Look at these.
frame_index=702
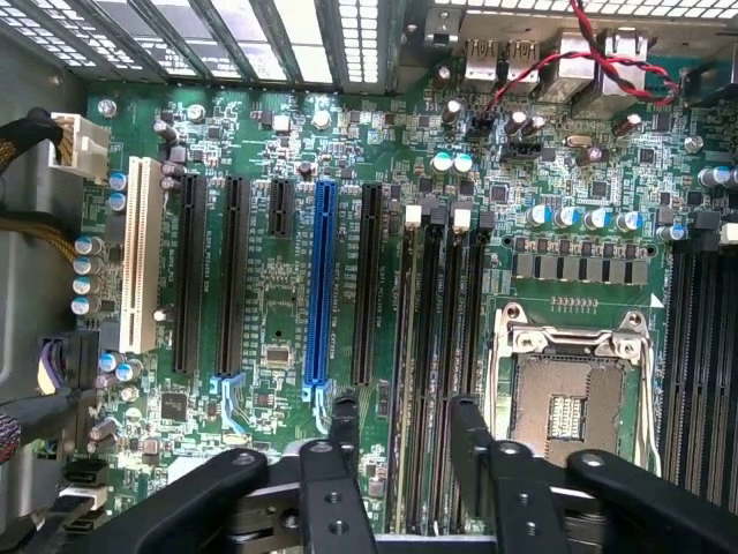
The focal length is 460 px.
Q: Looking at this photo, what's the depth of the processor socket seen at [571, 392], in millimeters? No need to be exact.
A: The camera is 207 mm from the processor socket seen at [571, 392].
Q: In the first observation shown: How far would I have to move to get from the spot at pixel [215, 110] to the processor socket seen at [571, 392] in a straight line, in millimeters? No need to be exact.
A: It's about 210 mm.
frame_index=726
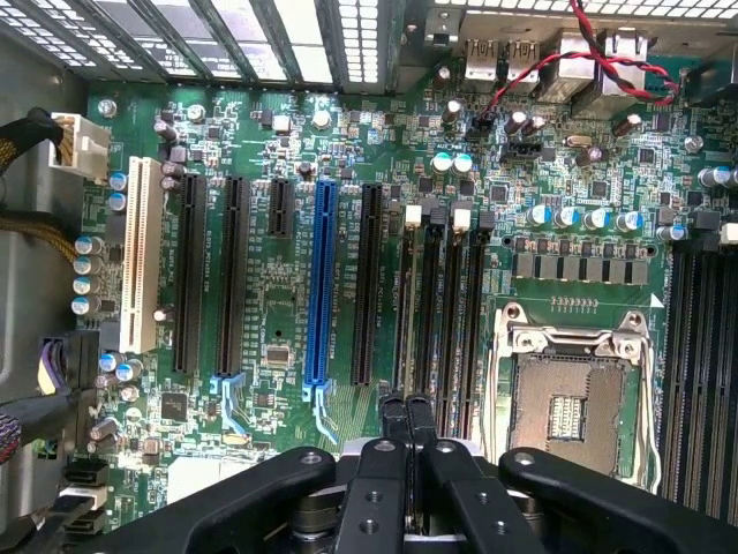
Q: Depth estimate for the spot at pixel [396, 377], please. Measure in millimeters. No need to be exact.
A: The camera is 208 mm from the spot at pixel [396, 377].
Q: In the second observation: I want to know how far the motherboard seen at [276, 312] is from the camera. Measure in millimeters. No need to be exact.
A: Estimated at 211 mm.
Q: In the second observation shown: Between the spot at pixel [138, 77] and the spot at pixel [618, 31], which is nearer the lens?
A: The spot at pixel [618, 31] is closest.
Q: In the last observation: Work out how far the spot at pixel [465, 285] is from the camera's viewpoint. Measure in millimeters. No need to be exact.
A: It's roughly 207 mm from the lens.
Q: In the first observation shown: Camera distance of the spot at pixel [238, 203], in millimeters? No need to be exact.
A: Approximately 200 mm.
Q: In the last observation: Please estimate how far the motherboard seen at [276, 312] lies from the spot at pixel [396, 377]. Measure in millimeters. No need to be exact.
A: Around 63 mm.
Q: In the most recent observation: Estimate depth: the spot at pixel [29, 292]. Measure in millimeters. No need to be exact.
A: I'd say 192 mm.
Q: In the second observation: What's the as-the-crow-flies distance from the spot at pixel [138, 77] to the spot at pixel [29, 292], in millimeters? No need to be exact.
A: Roughly 106 mm in a straight line.
